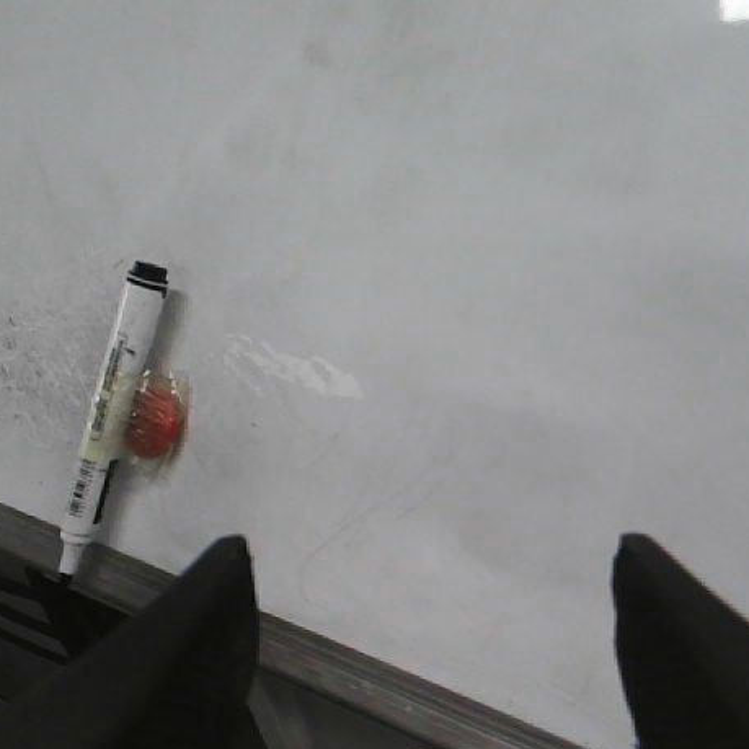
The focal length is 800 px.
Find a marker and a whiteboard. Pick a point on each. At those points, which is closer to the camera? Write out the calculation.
Marker: pixel (144, 292), depth: about 32.3 cm
Whiteboard: pixel (542, 279), depth: about 27.6 cm
Depths: 27.6 < 32.3
Closer: whiteboard
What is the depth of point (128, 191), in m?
0.351
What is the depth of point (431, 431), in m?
0.291
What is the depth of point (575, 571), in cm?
27.0
